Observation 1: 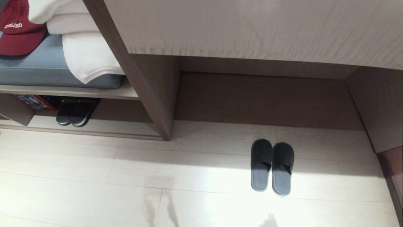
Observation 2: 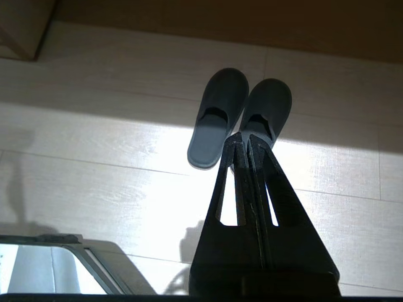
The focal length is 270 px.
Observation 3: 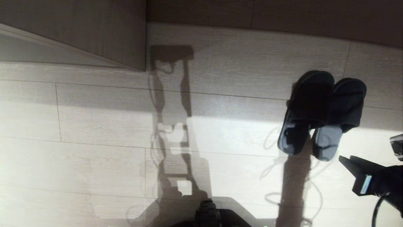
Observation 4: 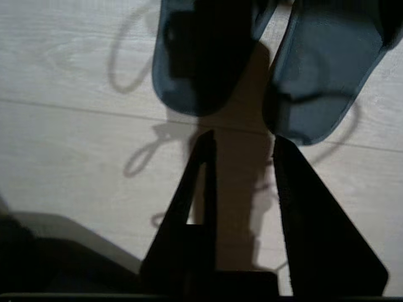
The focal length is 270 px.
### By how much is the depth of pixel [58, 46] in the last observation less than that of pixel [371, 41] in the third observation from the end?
0.464 metres

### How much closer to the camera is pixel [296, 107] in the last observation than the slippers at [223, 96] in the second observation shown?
0.395 metres

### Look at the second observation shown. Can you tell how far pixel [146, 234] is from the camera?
0.628 metres

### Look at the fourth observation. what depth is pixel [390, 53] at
0.235 metres

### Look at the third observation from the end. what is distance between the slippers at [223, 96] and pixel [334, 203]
0.365 metres

